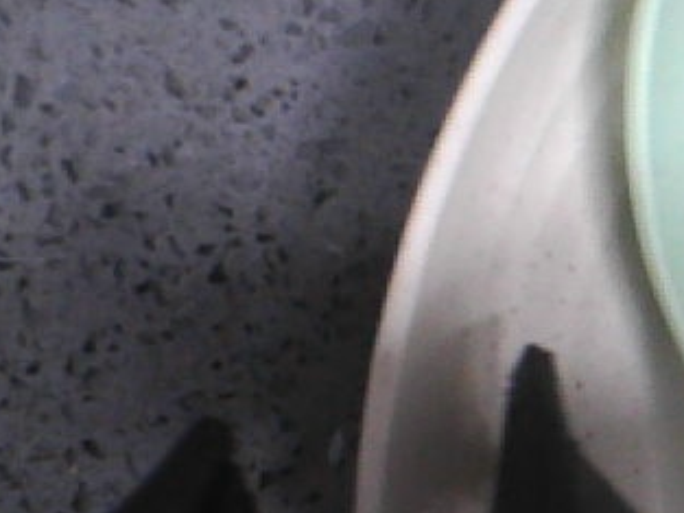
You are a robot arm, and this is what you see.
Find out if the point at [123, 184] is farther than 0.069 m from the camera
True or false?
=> True
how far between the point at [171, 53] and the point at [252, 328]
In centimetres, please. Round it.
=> 4
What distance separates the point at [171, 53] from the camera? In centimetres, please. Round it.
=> 13
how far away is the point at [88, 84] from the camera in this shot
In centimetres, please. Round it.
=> 13
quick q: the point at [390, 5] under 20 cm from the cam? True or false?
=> True
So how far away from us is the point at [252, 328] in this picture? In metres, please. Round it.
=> 0.14
